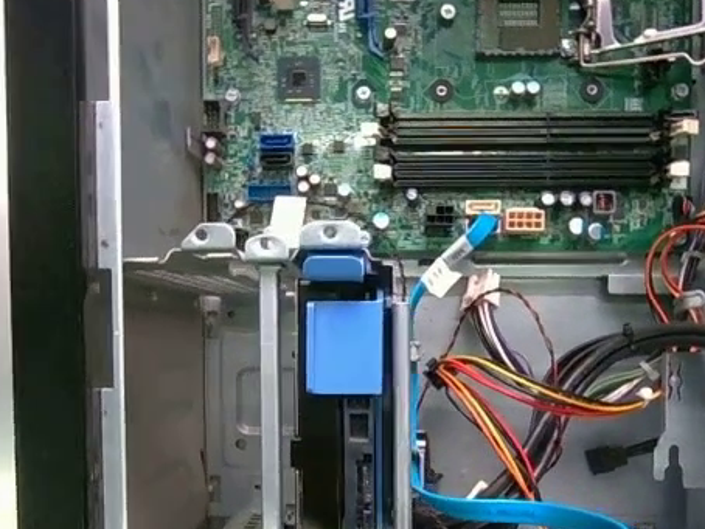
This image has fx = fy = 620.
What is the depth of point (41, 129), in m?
0.16
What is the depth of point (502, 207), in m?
0.31
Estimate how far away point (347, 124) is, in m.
0.31
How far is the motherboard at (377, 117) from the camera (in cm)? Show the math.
True size ≈ 23.8 cm
Edges: (204, 117), (687, 117)
Size in the image = 687 − 204 = 483 px
Distance = focal length × true size ÷ size in the image = 620 × 23.8 ÷ 483 = 30.6 cm
